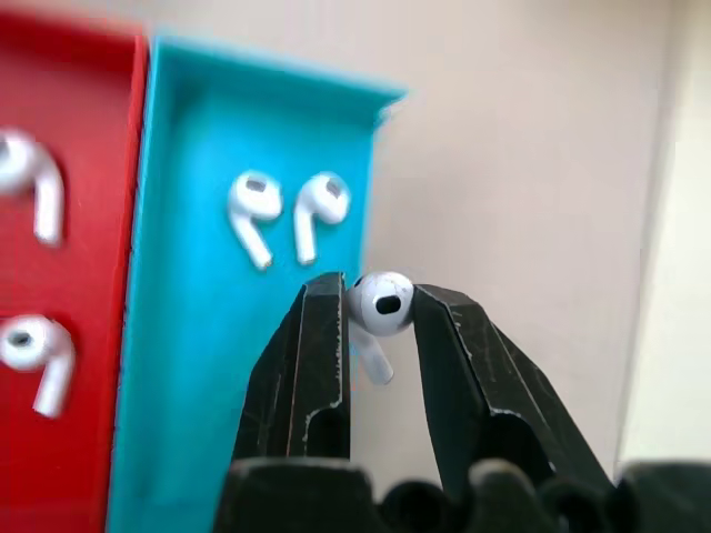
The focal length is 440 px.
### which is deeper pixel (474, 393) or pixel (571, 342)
pixel (571, 342)

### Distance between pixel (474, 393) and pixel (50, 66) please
~147 mm

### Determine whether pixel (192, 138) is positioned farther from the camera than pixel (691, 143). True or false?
false

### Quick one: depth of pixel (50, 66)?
~129 mm

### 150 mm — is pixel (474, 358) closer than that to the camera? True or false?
true

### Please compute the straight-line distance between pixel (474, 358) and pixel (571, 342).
~143 mm

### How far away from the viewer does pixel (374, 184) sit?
~159 mm

